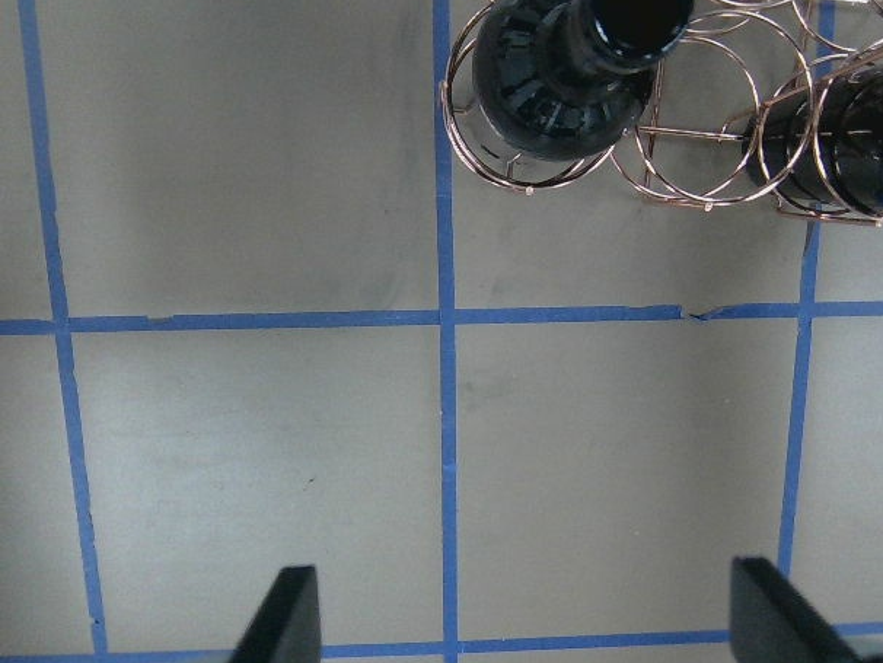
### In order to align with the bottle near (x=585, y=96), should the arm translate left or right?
Right.

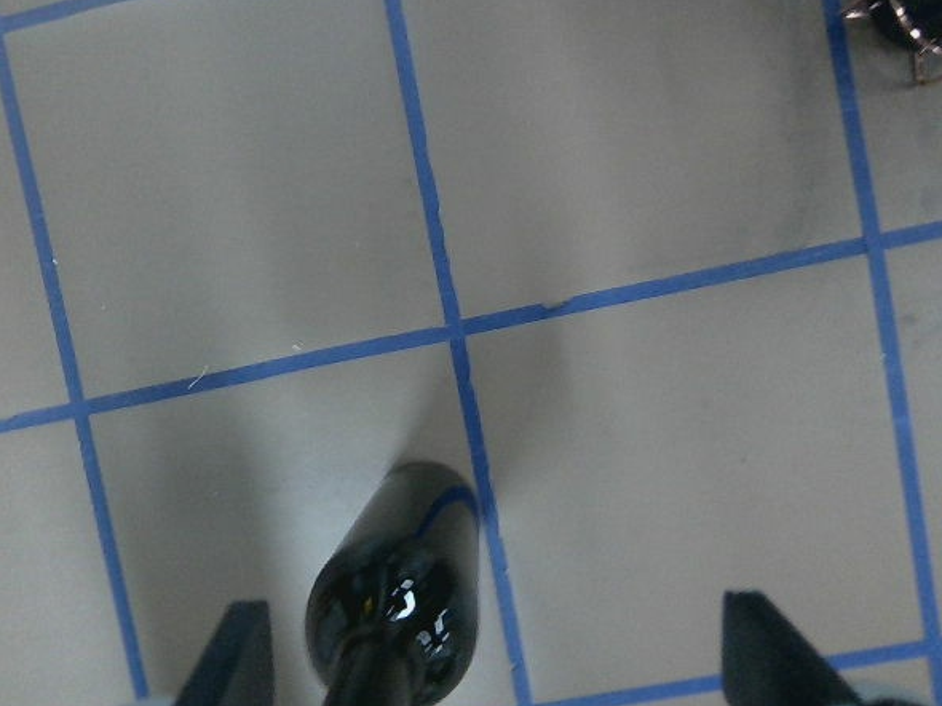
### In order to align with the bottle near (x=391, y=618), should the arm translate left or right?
Left.

